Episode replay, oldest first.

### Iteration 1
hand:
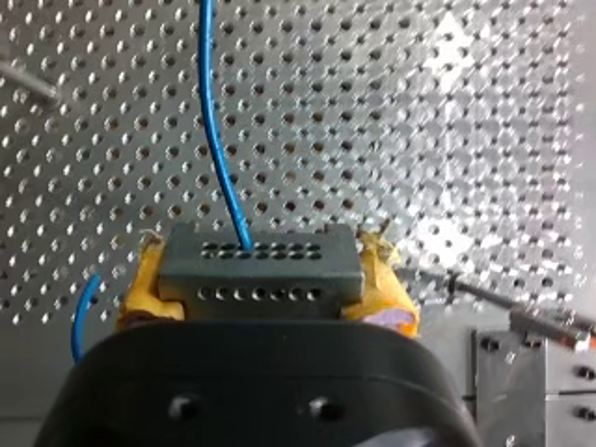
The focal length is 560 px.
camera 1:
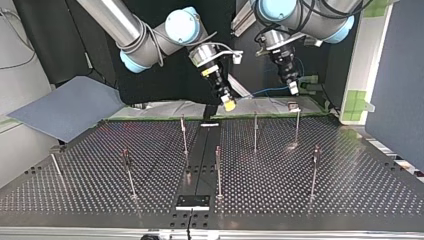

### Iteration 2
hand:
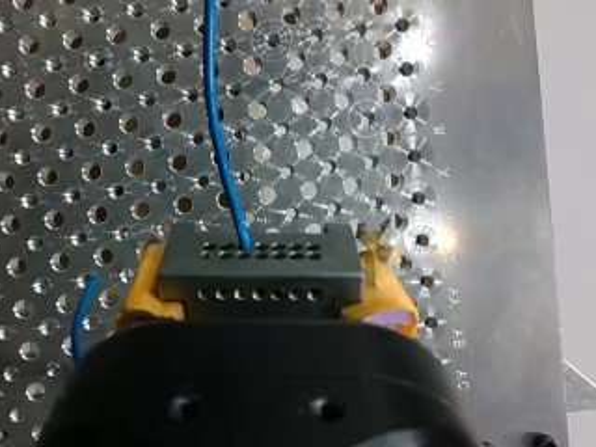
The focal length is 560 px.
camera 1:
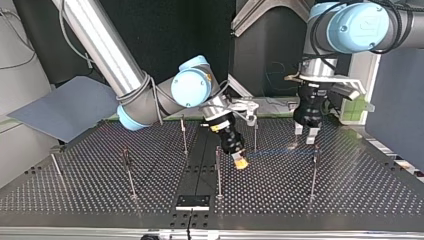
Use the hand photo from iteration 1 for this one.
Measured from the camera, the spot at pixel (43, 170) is 37.0cm away.

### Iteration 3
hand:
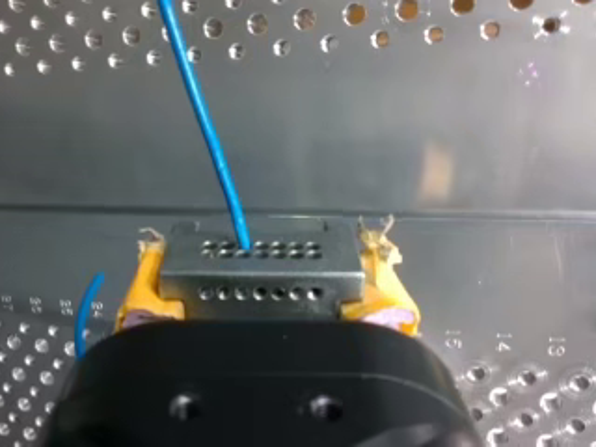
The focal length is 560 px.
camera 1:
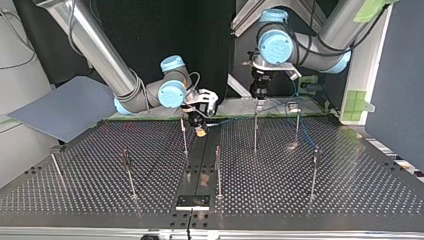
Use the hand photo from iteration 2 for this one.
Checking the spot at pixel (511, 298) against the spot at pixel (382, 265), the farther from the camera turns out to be the spot at pixel (511, 298).
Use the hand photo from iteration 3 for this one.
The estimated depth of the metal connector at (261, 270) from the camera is 11.6cm.
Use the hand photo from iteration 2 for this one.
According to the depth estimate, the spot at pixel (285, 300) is 11.7cm from the camera.
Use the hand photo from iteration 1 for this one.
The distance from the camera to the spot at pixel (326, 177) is 39.0cm.
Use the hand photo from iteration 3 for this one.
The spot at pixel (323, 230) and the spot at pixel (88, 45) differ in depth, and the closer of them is the spot at pixel (323, 230).
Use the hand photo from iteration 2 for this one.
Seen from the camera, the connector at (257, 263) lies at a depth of 11.9cm.
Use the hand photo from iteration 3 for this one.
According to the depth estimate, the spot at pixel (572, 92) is 21.2cm from the camera.
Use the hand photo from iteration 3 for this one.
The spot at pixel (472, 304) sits 24.0cm from the camera.
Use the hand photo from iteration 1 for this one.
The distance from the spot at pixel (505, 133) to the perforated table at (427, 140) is 5.5cm.
